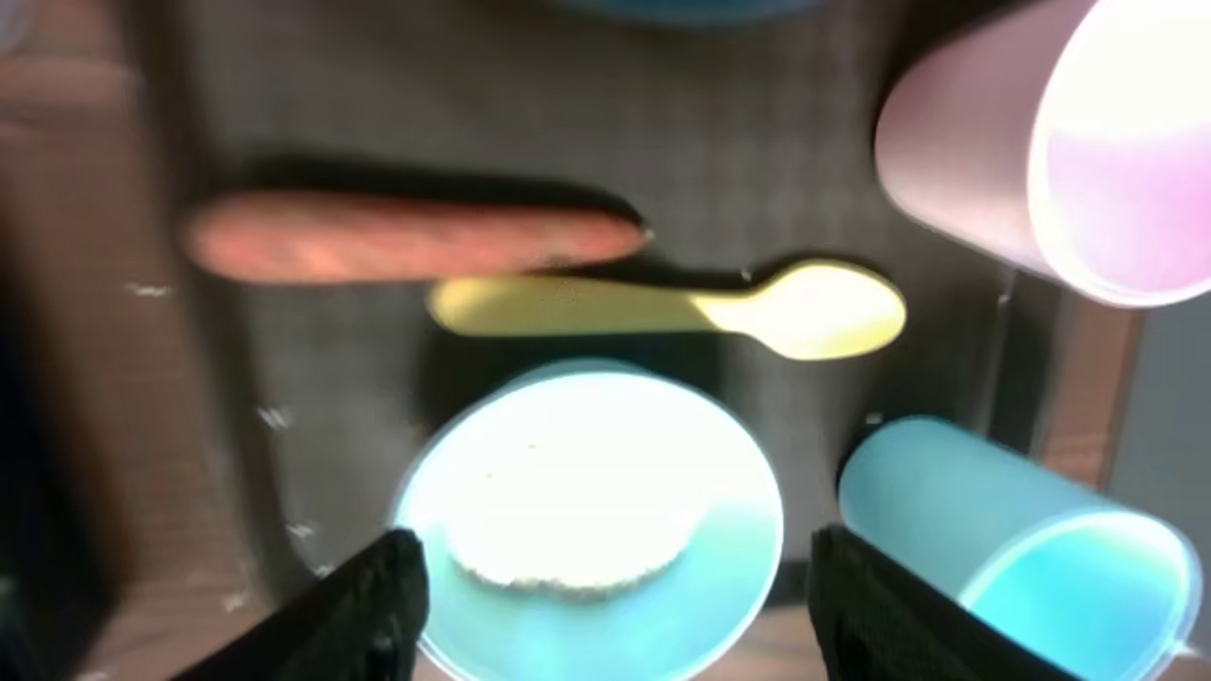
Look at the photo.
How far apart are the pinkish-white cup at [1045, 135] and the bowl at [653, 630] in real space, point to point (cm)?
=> Close to 18.8 cm.
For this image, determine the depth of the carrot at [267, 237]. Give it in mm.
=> Depth: 166 mm.
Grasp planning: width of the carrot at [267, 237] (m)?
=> The carrot at [267, 237]: about 0.022 m.
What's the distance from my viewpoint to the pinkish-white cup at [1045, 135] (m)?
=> Its depth is about 0.125 m.
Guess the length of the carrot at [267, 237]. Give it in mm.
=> Roughly 132 mm at its longest.
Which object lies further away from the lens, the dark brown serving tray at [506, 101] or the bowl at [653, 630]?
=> The farther one is the bowl.
